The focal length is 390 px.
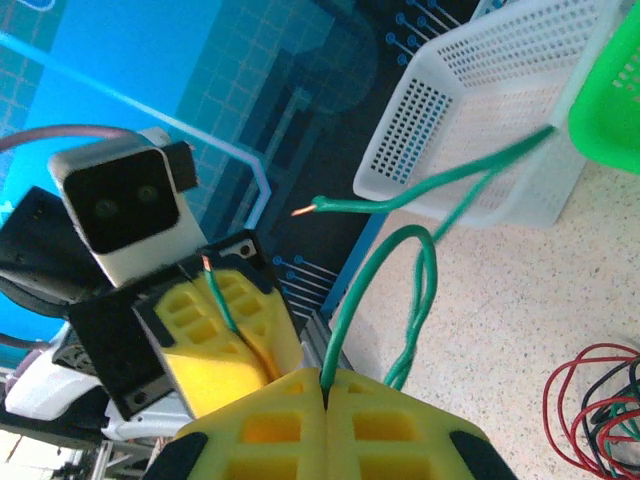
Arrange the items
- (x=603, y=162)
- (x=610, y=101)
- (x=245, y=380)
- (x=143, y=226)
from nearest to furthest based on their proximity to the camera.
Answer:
(x=245, y=380) → (x=143, y=226) → (x=603, y=162) → (x=610, y=101)

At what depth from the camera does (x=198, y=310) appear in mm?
159

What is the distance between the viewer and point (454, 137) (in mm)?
628

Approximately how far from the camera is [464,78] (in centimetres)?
62.8

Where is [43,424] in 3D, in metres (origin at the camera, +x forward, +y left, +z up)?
(0.417, 0.299, -0.194)

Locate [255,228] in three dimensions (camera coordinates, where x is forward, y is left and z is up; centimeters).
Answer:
(75.3, 12.6, 3.0)

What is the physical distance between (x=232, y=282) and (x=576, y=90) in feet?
1.100

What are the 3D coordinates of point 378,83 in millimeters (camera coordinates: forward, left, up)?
(728, -106, 299)

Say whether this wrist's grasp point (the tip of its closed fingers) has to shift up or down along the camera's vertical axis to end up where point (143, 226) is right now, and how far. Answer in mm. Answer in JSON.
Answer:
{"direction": "up", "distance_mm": 43}

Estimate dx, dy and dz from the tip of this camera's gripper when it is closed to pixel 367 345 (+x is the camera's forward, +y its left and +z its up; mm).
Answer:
(536, -73, -128)

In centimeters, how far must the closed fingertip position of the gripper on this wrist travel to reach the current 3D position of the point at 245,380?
5.1

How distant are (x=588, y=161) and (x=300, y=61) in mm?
477

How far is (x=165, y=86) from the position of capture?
25.06 inches

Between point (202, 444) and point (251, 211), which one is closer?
point (202, 444)

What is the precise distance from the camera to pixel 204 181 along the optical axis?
700 millimetres

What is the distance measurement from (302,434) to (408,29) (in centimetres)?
79.0

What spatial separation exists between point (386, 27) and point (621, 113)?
486 millimetres

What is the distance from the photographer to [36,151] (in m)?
0.605

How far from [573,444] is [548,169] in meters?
0.237

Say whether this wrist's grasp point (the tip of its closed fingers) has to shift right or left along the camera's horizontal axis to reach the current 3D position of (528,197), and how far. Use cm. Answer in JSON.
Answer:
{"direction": "right", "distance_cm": 19.3}

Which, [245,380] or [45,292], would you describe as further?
[45,292]

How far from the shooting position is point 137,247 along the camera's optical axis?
183 millimetres

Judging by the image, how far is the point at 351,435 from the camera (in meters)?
0.063

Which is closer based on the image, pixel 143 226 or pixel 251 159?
pixel 143 226

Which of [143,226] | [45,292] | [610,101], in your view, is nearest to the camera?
[143,226]

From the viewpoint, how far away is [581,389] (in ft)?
1.096

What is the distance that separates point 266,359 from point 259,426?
66 millimetres
